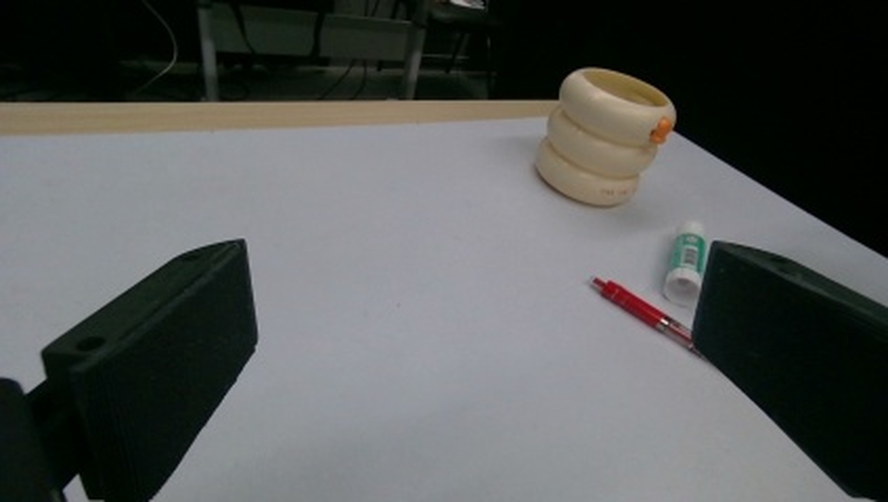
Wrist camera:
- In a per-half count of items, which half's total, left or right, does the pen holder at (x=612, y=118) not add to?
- Left
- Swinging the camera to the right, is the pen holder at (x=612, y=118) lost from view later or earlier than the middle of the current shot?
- Later
